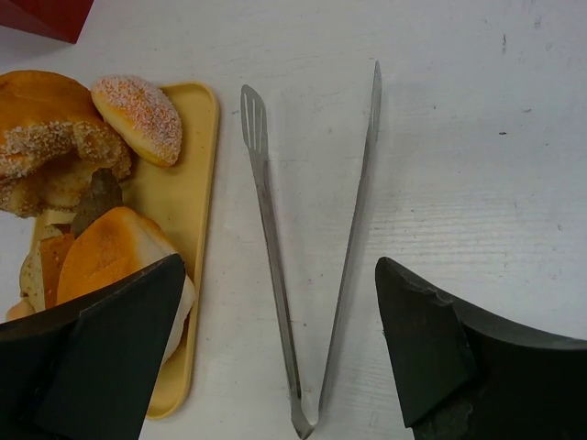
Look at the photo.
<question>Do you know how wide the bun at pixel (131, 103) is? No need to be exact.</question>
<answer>5 centimetres</answer>
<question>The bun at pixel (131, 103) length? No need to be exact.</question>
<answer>9 centimetres</answer>
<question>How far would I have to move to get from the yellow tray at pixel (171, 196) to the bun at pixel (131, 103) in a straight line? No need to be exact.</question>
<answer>9 centimetres</answer>
